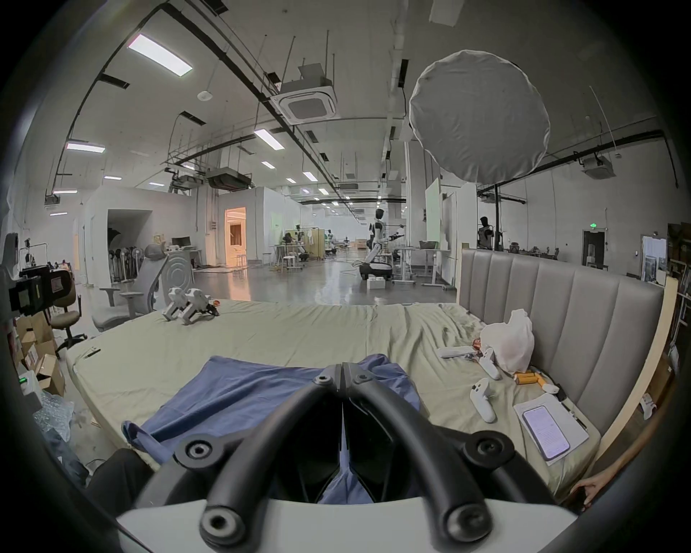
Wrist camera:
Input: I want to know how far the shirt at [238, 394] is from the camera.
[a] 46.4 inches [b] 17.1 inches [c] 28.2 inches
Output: [b] 17.1 inches
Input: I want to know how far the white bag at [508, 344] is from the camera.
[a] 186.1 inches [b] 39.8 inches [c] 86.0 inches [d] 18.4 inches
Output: [d] 18.4 inches
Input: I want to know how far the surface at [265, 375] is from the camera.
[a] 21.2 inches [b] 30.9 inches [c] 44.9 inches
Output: [a] 21.2 inches
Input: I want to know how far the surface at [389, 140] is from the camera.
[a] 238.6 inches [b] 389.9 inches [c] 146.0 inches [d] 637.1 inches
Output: [a] 238.6 inches
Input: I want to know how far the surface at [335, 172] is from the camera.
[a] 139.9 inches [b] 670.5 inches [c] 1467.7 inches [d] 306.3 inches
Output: [d] 306.3 inches
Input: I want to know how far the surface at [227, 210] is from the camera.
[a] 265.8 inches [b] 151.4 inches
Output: [a] 265.8 inches
